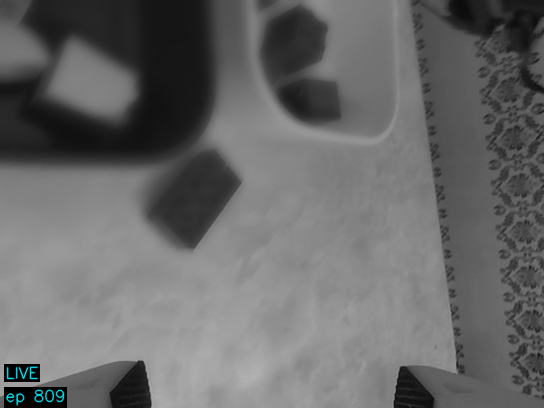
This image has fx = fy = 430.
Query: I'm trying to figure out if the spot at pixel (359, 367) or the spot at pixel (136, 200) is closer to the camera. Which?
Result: The spot at pixel (136, 200)
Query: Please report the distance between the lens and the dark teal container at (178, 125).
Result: Around 244 millimeters
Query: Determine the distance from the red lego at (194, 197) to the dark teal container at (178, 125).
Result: Around 51 millimeters
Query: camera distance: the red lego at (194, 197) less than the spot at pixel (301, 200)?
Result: Yes
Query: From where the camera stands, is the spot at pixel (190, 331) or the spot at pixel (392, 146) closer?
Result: The spot at pixel (190, 331)
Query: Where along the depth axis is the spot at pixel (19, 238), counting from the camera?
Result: Around 225 millimeters
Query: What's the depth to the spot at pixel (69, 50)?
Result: Around 217 millimeters
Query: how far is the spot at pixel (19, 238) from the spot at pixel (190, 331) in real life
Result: Around 123 millimeters
